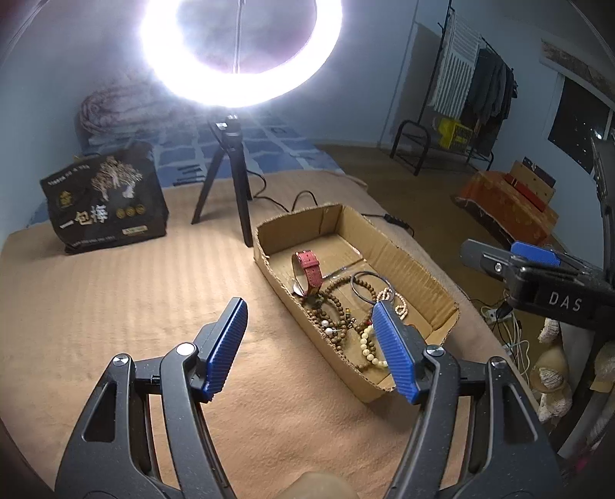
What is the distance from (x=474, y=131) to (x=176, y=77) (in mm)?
2514

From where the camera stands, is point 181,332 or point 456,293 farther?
point 456,293

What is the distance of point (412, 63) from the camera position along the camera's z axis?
148.7 cm

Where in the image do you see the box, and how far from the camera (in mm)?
(407, 261), 320 mm

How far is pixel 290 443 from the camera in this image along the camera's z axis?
0.562ft

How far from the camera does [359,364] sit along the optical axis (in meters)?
0.243

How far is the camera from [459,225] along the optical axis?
4.011ft

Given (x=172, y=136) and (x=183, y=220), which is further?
(x=172, y=136)

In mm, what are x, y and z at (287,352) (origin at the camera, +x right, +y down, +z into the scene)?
(-24, 127, 251)

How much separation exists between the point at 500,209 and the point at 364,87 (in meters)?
1.352

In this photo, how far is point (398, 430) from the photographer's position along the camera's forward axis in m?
0.188

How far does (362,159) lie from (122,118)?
1.578 metres

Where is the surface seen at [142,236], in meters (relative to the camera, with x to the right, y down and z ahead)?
(-0.280, -0.010, 0.330)

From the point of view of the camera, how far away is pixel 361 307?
30.9 centimetres

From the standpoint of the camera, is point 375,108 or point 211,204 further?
point 375,108

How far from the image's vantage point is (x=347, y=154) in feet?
5.631

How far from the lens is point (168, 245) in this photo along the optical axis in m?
0.341

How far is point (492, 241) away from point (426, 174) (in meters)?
0.822
